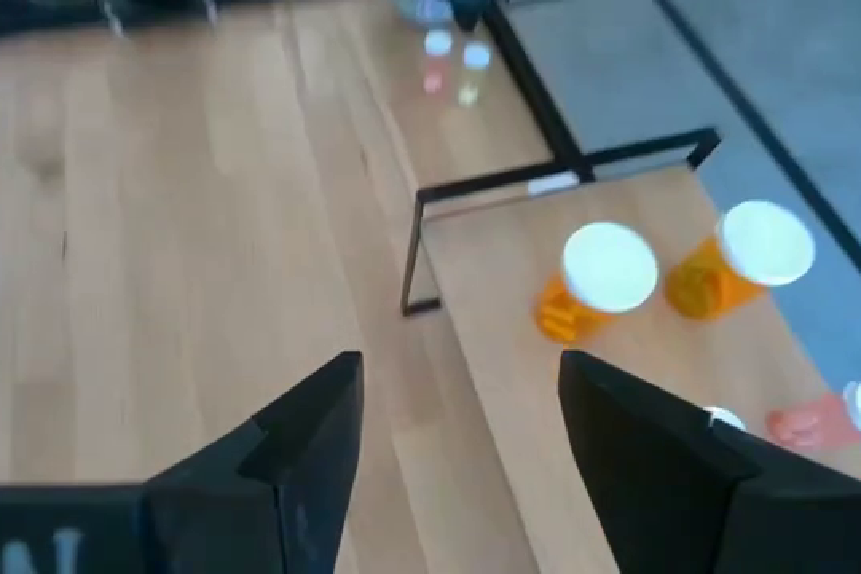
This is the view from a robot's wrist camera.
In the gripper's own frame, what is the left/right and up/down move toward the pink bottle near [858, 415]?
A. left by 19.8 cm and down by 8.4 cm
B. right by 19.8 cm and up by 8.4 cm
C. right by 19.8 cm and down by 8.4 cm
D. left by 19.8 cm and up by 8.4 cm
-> C
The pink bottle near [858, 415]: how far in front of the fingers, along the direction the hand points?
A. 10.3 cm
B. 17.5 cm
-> A
